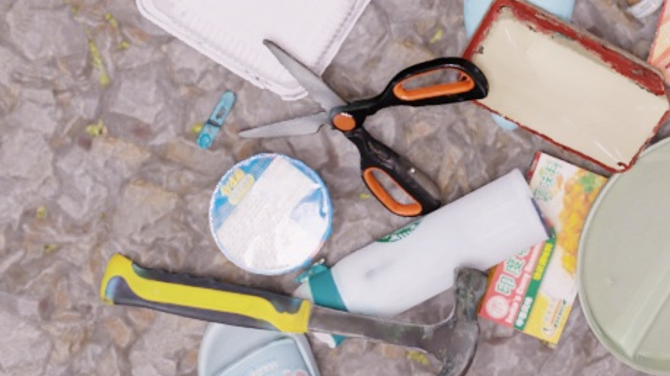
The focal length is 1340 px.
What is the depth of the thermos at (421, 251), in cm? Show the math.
Edge pixels: (295, 295), (526, 182)
Actual span across the line of sight ≈ 22.1 cm
Apparent span = √((526 - 295)² + (295 - 182)²) = 257 px
Distance from the camera = focal length · actual span / apparent span = 1340 · 22.1 / 257 = 115.2 cm
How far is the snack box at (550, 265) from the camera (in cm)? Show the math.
Edge pixels: (579, 166), (518, 331)
Actual span across the line of sight ≈ 15.7 cm
Apparent span = √((579 - 518)² + (331 - 166)²) = 176 px
Distance from the camera = focal length · actual span / apparent span = 1340 · 15.7 / 176 = 119.5 cm
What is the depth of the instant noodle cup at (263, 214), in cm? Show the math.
Edge pixels: (208, 214), (333, 214)
Actual span across the line of sight ≈ 10.4 cm
Apparent span = 333 - 208 = 125 px
Distance from the camera = focal length · actual span / apparent span = 1340 · 10.4 / 125 = 111.5 cm
